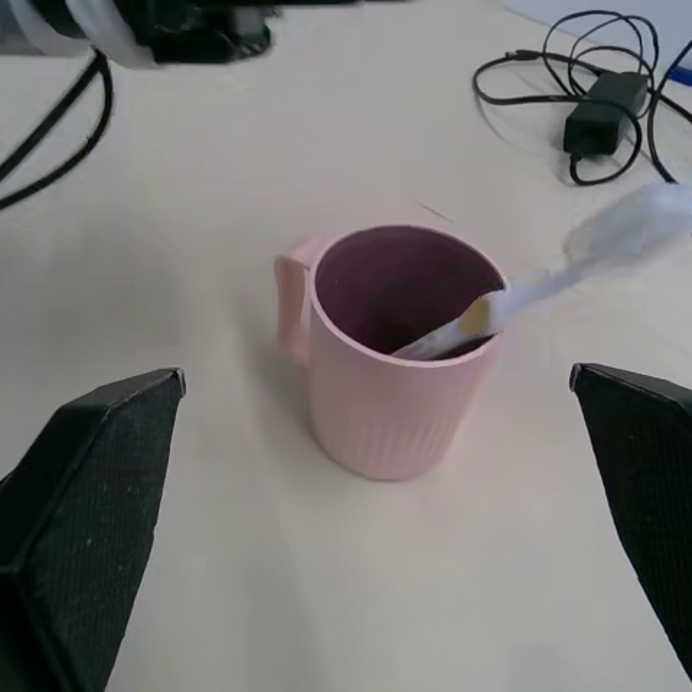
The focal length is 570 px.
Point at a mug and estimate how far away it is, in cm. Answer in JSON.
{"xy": [382, 431], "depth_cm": 23.6}
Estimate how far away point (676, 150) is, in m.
0.52
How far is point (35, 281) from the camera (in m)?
0.35
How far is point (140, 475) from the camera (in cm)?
8.2
